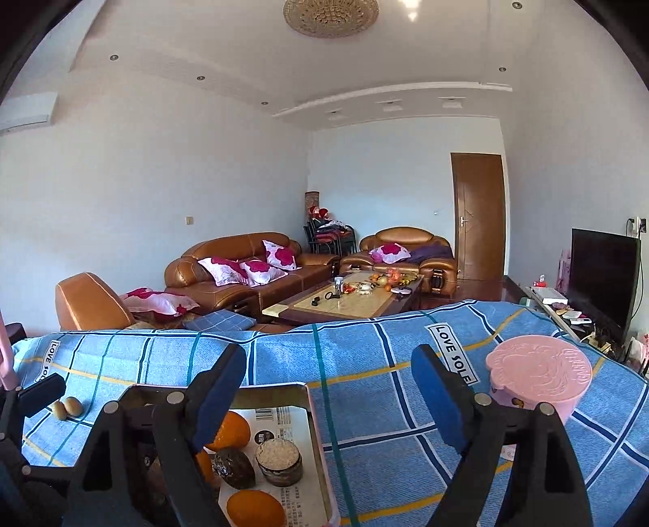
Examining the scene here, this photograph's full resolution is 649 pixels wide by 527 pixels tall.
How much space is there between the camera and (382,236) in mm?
3768

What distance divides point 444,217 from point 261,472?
4208 mm

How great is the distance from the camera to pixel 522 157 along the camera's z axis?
7.912ft

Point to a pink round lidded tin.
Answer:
(538, 375)

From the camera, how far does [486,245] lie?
11.501 feet

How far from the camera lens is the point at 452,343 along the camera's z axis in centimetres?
27.5

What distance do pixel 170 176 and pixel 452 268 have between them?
3438 mm

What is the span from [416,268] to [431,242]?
766 millimetres

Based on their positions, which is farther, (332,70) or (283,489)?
(332,70)

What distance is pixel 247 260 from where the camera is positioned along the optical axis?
2791 mm

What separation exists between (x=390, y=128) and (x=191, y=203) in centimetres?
344.7

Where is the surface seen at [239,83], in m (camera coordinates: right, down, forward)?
(-1.136, -2.528, 2.334)

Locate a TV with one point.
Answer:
(602,276)

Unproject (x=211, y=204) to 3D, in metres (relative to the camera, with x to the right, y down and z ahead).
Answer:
(-1.387, -0.897, 2.674)

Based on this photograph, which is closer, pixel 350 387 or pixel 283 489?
pixel 283 489

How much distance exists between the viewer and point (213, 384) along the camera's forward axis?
80 mm

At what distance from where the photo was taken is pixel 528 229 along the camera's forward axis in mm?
2580

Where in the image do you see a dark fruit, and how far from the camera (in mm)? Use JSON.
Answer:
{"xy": [235, 466], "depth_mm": 135}

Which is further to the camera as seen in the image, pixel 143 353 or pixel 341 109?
pixel 341 109

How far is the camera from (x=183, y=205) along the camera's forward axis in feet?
7.584
